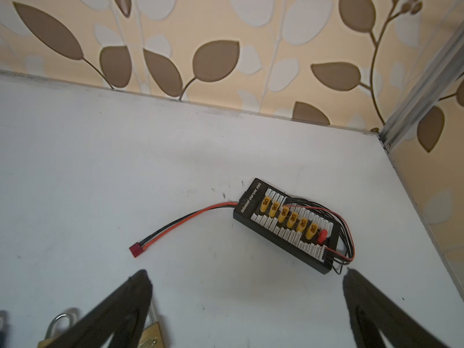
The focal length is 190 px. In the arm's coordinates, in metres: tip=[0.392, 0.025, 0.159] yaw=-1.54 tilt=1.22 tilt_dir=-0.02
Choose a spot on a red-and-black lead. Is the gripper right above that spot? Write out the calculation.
Red-and-black lead: pixel (185, 221)
Going straight down, the gripper lands at: (226, 325)
Offset right in the picture ≈ -0.062 m
Offset up in the picture ≈ 0.106 m
Picture right, in the arm's axes = (cos(yaw), sin(yaw)) = (cos(-1.54), sin(-1.54)) = (0.031, -1.000)
Picture up, in the arm's axes = (-sin(yaw), cos(yaw)) = (1.000, 0.031)
Move = offset right × picture right + offset up × picture up = -0.062 × (0.031, -1.000) + 0.106 × (1.000, 0.031) = (0.104, 0.065) m
New position = tip + move = (0.392, 0.025) + (0.104, 0.065) = (0.496, 0.090) m
Length of the move = √(0.104² + 0.065²) = 0.123 m
Lined up (within 0.02 m)? 0.123 ≥ 0.02, so no
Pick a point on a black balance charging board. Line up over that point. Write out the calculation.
Black balance charging board: pixel (286, 224)
Going straight down, the gripper lands at: (226, 325)
Offset right in the picture ≈ 0.074 m
Offset up in the picture ≈ 0.102 m
Picture right, in the arm's axes = (cos(yaw), sin(yaw)) = (cos(-1.54), sin(-1.54)) = (0.031, -1.000)
Picture up, in the arm's axes = (-sin(yaw), cos(yaw)) = (1.000, 0.031)
Move = offset right × picture right + offset up × picture up = 0.074 × (0.031, -1.000) + 0.102 × (1.000, 0.031) = (0.104, -0.071) m
New position = tip + move = (0.392, 0.025) + (0.104, -0.071) = (0.496, -0.046) m
Length of the move = √(0.104² + (-0.071)²) = 0.126 m
Lined up before the move (within 0.02 m)? 0.126 ≥ 0.02, so no
